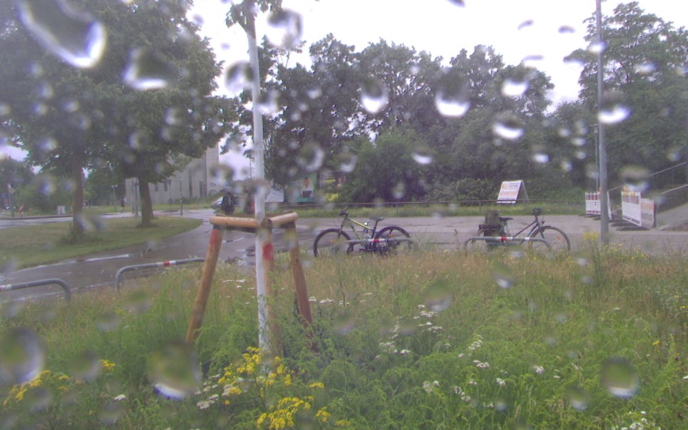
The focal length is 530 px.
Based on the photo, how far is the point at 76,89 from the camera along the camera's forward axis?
15.4 metres

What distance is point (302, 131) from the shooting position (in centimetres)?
5393

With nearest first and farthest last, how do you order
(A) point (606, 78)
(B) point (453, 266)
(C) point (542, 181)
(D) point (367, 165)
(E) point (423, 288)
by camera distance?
(E) point (423, 288) < (B) point (453, 266) < (A) point (606, 78) < (C) point (542, 181) < (D) point (367, 165)

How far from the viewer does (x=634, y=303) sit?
17.5 ft

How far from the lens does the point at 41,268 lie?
467 inches

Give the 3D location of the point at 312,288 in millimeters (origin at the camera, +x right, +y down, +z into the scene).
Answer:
(-360, 840, 6428)

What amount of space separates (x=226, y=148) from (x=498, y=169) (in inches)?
962

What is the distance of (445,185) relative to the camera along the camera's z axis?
42648mm

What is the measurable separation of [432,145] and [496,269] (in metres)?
43.1

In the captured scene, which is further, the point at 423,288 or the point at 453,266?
the point at 453,266

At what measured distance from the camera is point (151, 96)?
16.6 meters

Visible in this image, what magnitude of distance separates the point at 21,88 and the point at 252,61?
1521cm

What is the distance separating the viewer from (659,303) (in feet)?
15.5

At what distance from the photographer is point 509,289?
19.4ft

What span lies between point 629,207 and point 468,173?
81.8 feet

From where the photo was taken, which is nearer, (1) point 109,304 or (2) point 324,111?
(1) point 109,304

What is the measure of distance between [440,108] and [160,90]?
133 ft

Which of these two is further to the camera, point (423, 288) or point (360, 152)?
point (360, 152)

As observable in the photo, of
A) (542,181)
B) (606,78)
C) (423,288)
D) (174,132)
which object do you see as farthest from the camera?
(542,181)

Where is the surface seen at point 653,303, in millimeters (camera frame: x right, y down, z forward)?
(3069, 848, 4975)

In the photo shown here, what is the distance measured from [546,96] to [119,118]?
3823 centimetres

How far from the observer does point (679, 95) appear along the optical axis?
35260 millimetres

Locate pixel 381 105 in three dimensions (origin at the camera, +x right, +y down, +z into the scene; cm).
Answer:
(479, -1309, 6551)
